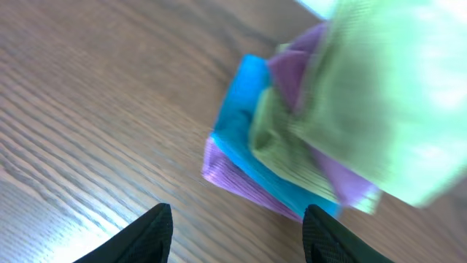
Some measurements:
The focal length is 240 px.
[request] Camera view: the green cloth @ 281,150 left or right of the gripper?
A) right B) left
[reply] A
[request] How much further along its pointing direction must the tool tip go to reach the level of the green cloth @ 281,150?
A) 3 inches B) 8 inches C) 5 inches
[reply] A
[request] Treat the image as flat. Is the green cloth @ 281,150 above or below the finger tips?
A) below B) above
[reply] B
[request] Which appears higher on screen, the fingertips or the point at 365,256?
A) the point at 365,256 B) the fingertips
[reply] B
